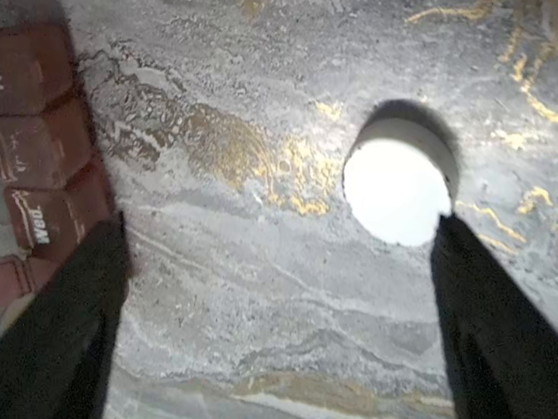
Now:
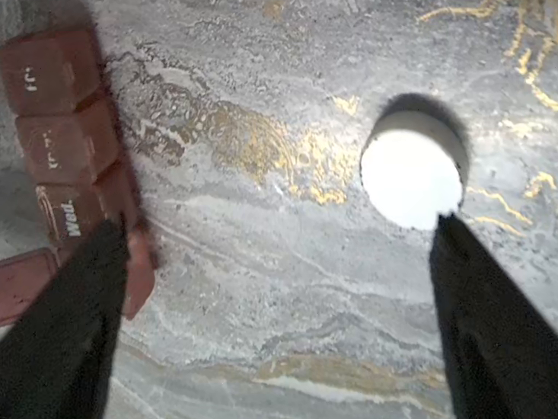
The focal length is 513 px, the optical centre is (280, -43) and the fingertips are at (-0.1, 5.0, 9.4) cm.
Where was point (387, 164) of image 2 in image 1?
[372, 174]
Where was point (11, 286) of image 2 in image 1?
out of view
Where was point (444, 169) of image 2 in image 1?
[431, 181]
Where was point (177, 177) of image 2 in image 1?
[153, 182]
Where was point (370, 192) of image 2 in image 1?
[353, 204]
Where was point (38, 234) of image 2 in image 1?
[9, 239]
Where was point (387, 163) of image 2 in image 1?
[372, 173]
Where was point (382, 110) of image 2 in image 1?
[367, 116]
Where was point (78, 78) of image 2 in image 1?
[48, 77]
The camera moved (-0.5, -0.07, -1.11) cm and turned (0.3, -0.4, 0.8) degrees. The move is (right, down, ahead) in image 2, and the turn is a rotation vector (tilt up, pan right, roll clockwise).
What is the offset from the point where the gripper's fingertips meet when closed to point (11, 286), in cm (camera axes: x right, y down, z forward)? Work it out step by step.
Same point in image 1: out of view, so can't triangulate
Depth ~ 22.1 cm
Right of the camera ~ -11.6 cm
Down from the camera ~ 13.3 cm
From the fingertips = (right, down, depth) - fingertips = (-11.6, 13.3, 22.1) - (-0.1, 5.0, 9.4) = (-11.5, 8.3, 12.7) cm
Between the fingers? no
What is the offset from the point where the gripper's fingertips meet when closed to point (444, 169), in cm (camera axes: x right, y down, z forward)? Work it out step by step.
Same point in image 1: (431, 181)
Lens distortion: small
Without the rotation = (431, 181) rotated by (-0.3, 0.4, -0.8) degrees = (438, 183)
Parallax in y = 183 - 169 = 14 px
Pixels from centre = 183 - (-43) = 226 px
Depth = (focal length * move down - pixels from centre * move ahead) / parallax = (513 * (-0.07) - 226 * (-1.11)) / 14 = (-35.91 - (-250.86)) / 14 = 214.95 / 14 = 15.4 cm
Right of the camera ~ 4.9 cm
Down from the camera ~ 6.0 cm
From the fingertips = (right, down, depth) - fingertips = (4.9, 6.0, 15.4) - (-0.1, 5.0, 9.4) = (5.0, 1.0, 6.0) cm
Between the fingers? no
